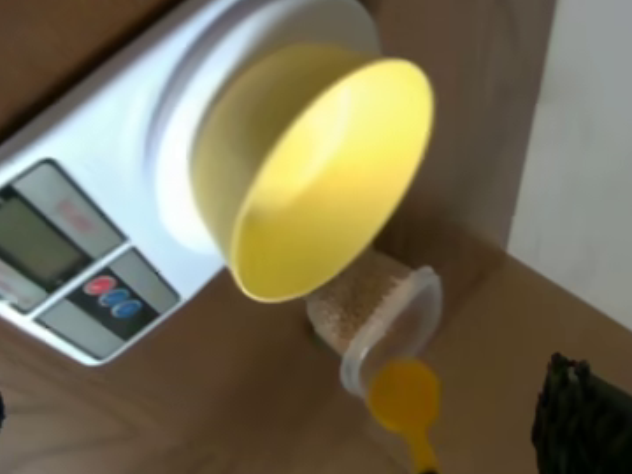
In photo terms, if a rope tied to the scale located at 62,232 is pulled leftwards, does the scale located at 62,232 move away from the centre or toward the centre?
A) toward the centre B) away from the centre
B
With pixel x increasing to the right, is the scale located at 62,232's x-coordinate minus the image centre's x positive or negative?
A) positive B) negative
B
Suppose the yellow measuring scoop located at 404,390 stays put and the gripper edges left from the camera's view. Does the gap between them shrink?
A) no B) yes
A
